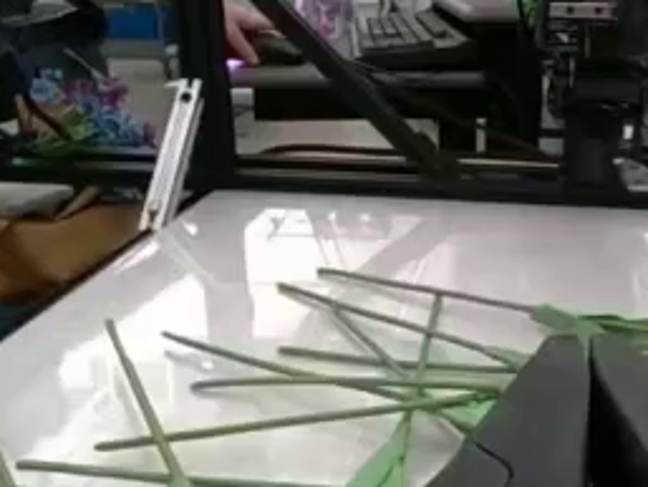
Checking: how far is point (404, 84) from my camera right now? Roughly 108.3 cm.
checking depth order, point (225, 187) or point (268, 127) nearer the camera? Going with point (225, 187).
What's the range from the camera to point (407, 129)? Its depth is about 77.8 cm.
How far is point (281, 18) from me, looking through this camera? 76.5 cm from the camera.
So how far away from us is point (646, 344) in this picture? Roughly 46.2 cm from the viewpoint.
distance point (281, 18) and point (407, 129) It comes to 15.2 cm.
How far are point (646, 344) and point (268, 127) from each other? approx 73.5 cm
